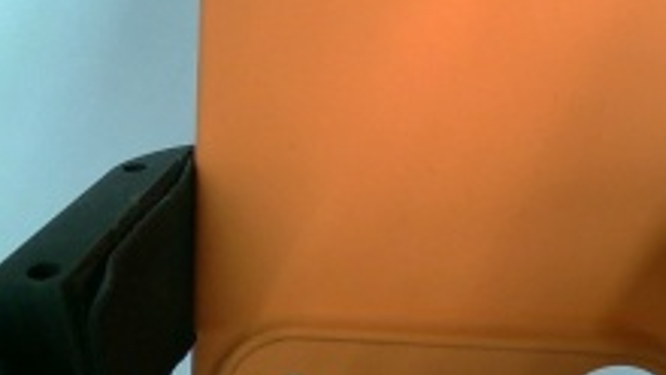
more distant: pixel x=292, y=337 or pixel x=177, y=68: Pixel x=177, y=68.
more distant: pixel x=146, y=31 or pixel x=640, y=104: Pixel x=146, y=31.
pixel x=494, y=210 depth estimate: 8.0 centimetres.
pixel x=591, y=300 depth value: 8.0 centimetres.
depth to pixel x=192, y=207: 8.6 centimetres.
